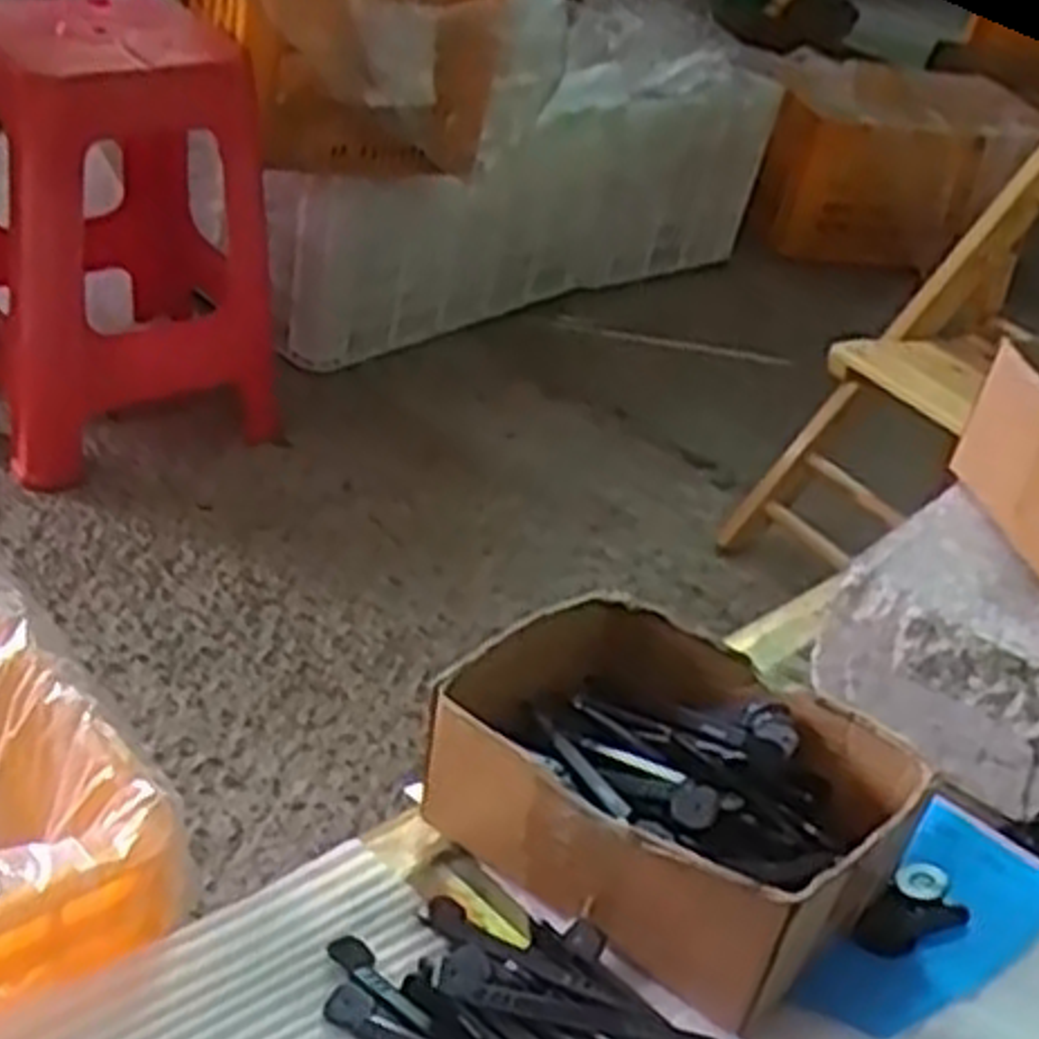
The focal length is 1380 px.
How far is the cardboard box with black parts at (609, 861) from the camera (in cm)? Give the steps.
Opposite edges: (470, 652), (856, 920)
Actual size ≈ 18.8 cm
Apparent size = √((856 - 470)² + (920 - 652)²) = 470 px
Depth = focal length × actual size / apparent size = 1380 × 18.8 / 470 = 55.2 cm
